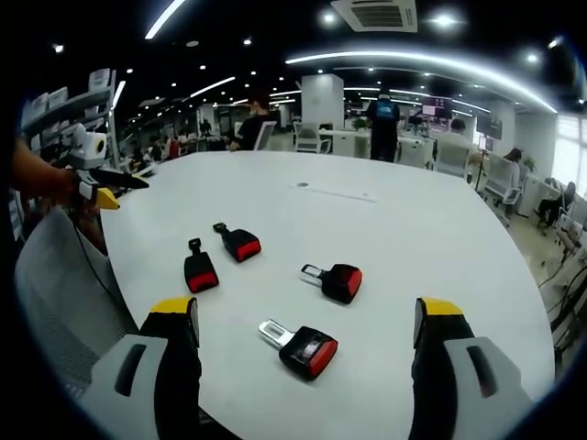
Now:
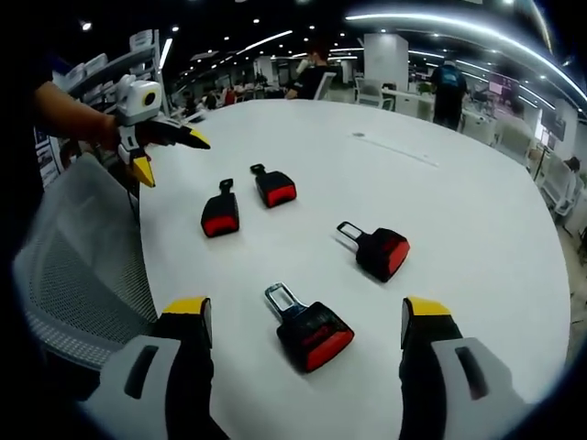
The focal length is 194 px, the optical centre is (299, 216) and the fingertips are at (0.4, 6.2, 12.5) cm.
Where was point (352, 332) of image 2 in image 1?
[336, 341]
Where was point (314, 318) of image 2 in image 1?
[304, 338]
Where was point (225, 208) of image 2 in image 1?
[202, 266]
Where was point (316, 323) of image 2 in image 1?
[307, 340]
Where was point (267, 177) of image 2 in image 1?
[232, 235]
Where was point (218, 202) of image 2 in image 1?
[194, 261]
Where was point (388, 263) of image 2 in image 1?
[348, 289]
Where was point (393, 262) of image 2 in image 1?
[351, 288]
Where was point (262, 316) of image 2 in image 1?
[261, 348]
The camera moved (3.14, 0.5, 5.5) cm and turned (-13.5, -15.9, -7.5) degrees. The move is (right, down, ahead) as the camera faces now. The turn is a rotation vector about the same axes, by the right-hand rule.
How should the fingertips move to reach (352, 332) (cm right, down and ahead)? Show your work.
Match in image 1: (336, 341)
Lens distortion: too large to triangulate
Depth ≈ 13.4 cm
Right of the camera ≈ 4.4 cm
Down from the camera ≈ 9.5 cm
From the fingertips = (right, down, depth) - fingertips = (4.4, 9.5, 13.4) - (0.4, 6.2, 12.5) = (4.0, 3.3, 0.9) cm
Between the fingers? no
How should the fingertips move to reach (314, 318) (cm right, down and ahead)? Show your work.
Match in image 1: (304, 338)
Lens distortion: too large to triangulate
Depth ≈ 14.3 cm
Right of the camera ≈ 1.2 cm
Down from the camera ≈ 8.3 cm
From the fingertips = (right, down, depth) - fingertips = (1.2, 8.3, 14.3) - (0.4, 6.2, 12.5) = (0.8, 2.1, 1.8) cm
Between the fingers? no
